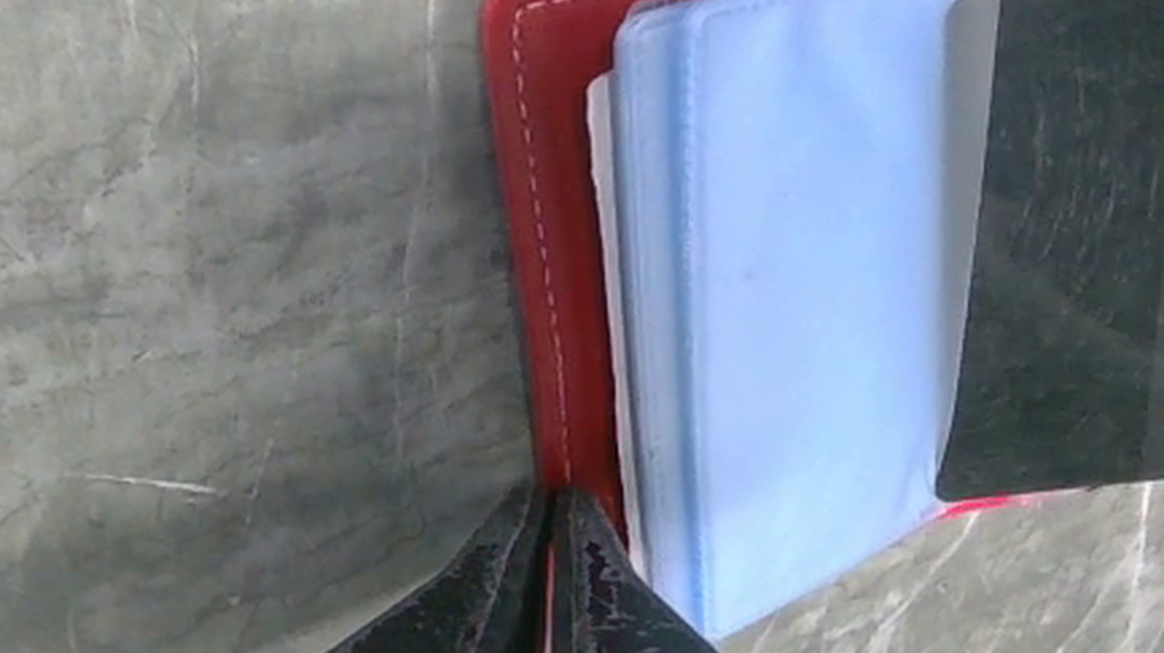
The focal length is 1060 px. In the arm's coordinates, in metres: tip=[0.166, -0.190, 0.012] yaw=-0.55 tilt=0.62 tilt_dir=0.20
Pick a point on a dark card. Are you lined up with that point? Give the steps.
Dark card: at (1135, 219)
Where the gripper would land if lowered straight down: (581, 494)
Gap right in the picture ≈ 0.084 m
Gap up in the picture ≈ 0.035 m
Picture right, in the arm's axes = (cos(yaw), sin(yaw)) = (cos(-0.55), sin(-0.55)) = (0.853, -0.523)
Picture up, in the arm's axes = (-sin(yaw), cos(yaw)) = (0.523, 0.853)
Move = gap right × picture right + gap up × picture up = 0.084 × (0.853, -0.523) + 0.035 × (0.523, 0.853) = (0.090, -0.014) m
Goal = tip + move = (0.166, -0.190) + (0.090, -0.014) = (0.256, -0.204) m
Length of the move = √(0.090² + (-0.014)²) = 0.091 m
Lined up (within 0.02 m)? 0.091 ≥ 0.02, so no
